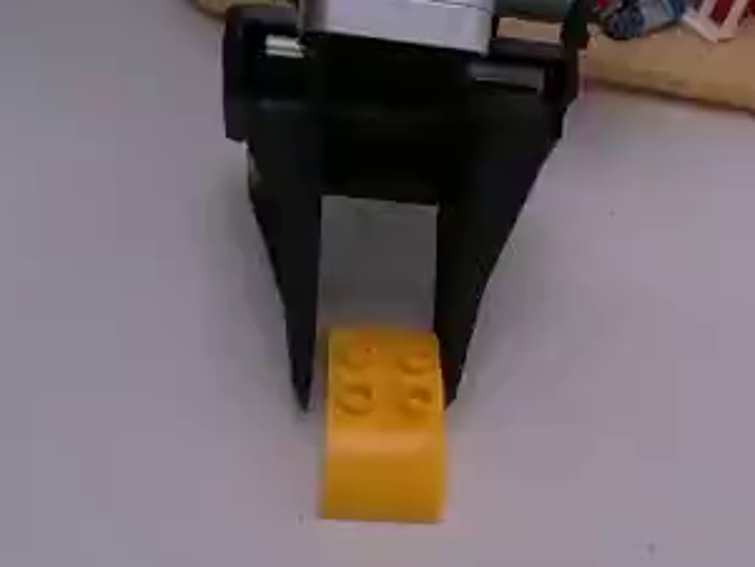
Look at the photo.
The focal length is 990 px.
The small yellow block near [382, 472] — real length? 5.3 cm.
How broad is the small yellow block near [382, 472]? 3.0 cm.
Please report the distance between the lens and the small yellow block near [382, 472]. 25.3 cm.
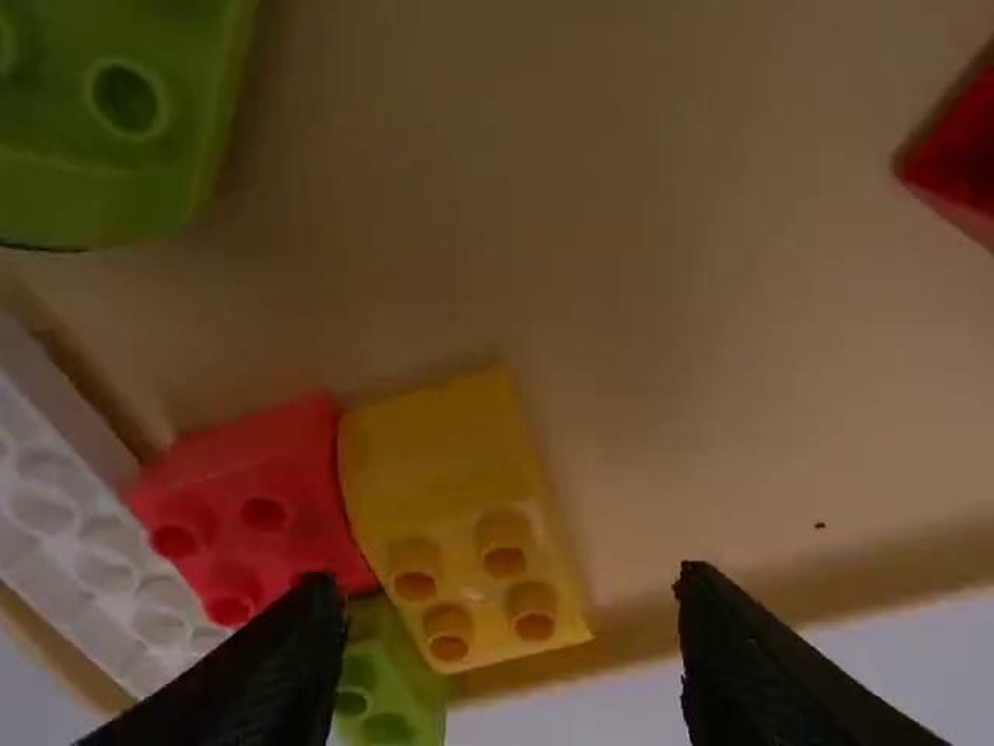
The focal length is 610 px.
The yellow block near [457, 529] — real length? 5.4 cm.
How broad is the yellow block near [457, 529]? 3.2 cm.
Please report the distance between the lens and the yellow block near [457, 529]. 10.2 cm.
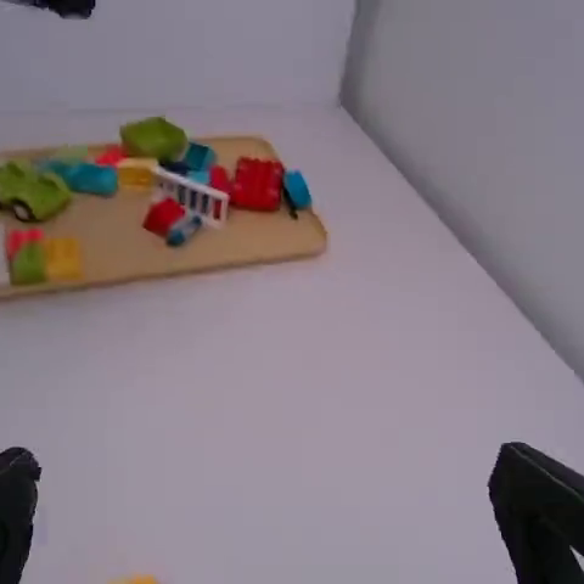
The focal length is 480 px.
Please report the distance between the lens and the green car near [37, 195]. 52.3 cm.
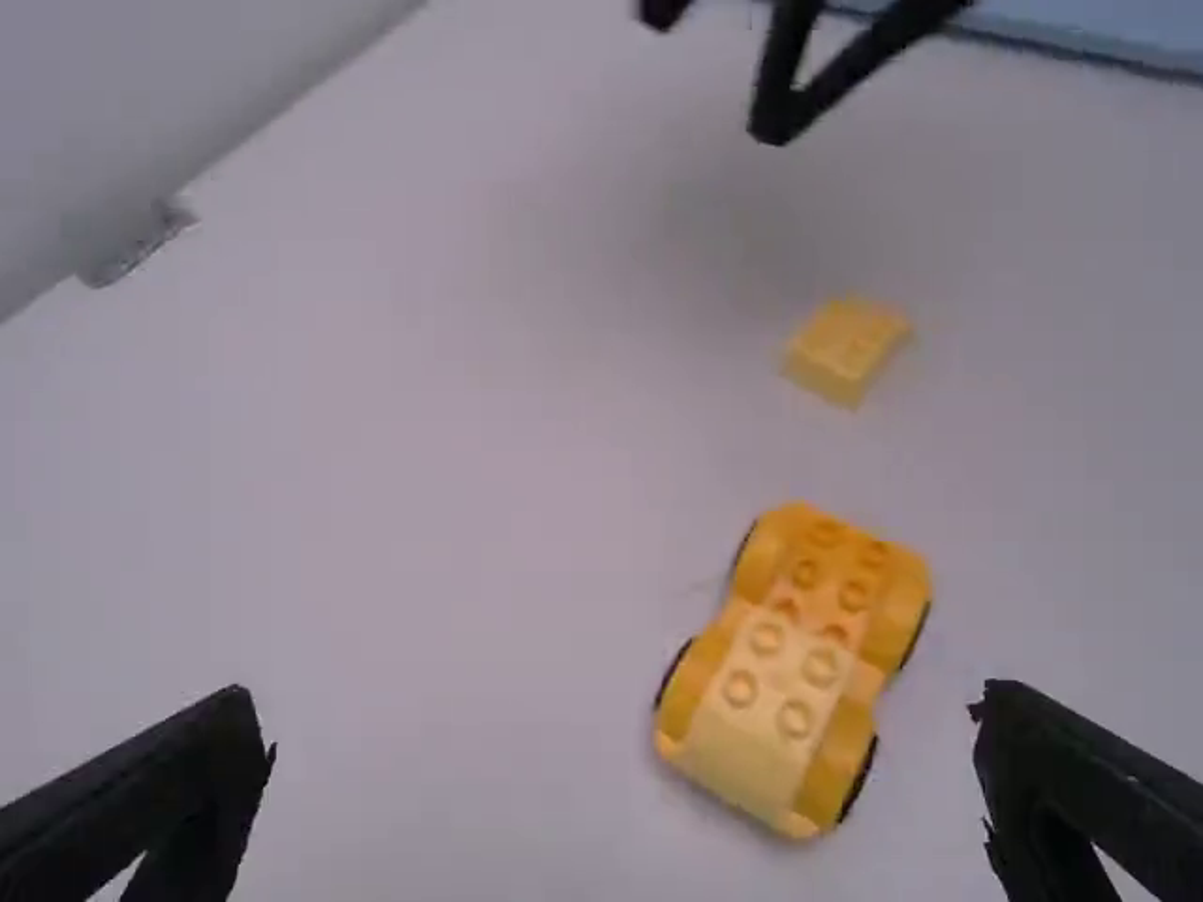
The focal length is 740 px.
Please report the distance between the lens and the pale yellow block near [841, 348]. 28.6 cm.
